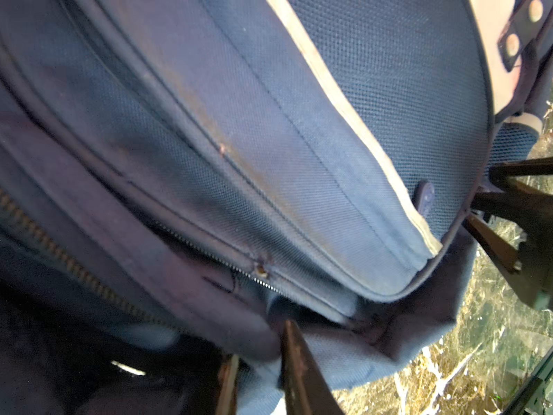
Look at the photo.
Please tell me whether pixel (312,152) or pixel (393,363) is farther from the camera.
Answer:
pixel (393,363)
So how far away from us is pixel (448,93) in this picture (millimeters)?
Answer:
around 131 mm
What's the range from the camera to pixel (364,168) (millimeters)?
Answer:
around 105 mm
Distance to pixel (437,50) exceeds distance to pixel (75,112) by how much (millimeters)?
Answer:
around 58 mm
